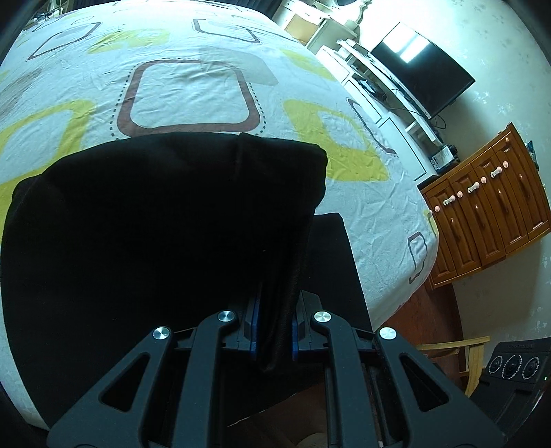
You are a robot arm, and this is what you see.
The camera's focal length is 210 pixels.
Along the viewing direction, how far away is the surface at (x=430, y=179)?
42.9 in
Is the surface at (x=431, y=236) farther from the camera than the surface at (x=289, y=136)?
Yes
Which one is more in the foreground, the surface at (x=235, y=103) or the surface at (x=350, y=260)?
The surface at (x=350, y=260)
